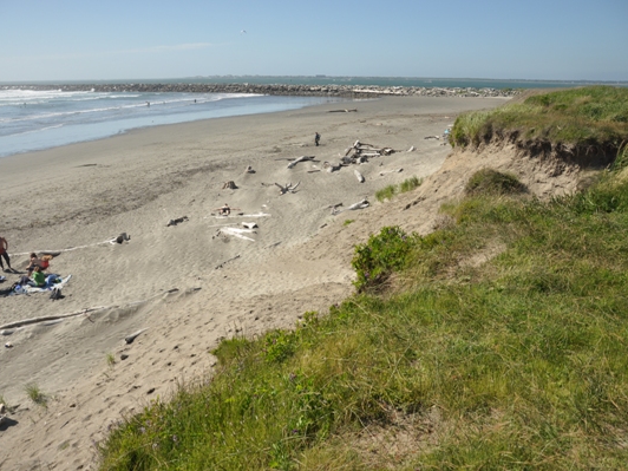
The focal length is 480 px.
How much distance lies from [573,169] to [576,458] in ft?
26.7

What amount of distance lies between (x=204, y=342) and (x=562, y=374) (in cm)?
519

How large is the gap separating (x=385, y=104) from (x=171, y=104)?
32.2m

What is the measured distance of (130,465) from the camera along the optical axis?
180 inches

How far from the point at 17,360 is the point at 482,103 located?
2340 inches

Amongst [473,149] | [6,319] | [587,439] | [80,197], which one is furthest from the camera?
[80,197]

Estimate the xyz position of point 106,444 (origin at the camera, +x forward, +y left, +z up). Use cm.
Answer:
(508, 221, -222)

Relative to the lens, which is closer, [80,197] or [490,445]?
[490,445]

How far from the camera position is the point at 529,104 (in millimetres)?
13464

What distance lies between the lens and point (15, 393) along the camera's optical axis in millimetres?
8162

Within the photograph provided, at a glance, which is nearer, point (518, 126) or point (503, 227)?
point (503, 227)

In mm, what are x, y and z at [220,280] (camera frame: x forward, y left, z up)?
(11982, 2345, -1121)

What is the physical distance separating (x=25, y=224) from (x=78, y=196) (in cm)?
342

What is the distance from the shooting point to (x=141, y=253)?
14.4 metres

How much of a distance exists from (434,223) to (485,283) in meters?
3.60

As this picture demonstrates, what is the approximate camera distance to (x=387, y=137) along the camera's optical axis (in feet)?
101

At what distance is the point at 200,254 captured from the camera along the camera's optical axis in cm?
1417

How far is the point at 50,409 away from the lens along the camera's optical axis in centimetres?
723

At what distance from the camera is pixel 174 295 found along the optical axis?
36.9 ft

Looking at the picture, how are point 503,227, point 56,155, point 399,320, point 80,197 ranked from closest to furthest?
point 399,320 < point 503,227 < point 80,197 < point 56,155

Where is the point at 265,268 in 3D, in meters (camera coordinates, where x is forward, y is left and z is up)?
(12.27, 1.25, -0.84)

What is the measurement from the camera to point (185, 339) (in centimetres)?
820

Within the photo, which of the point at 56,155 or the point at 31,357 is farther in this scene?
the point at 56,155
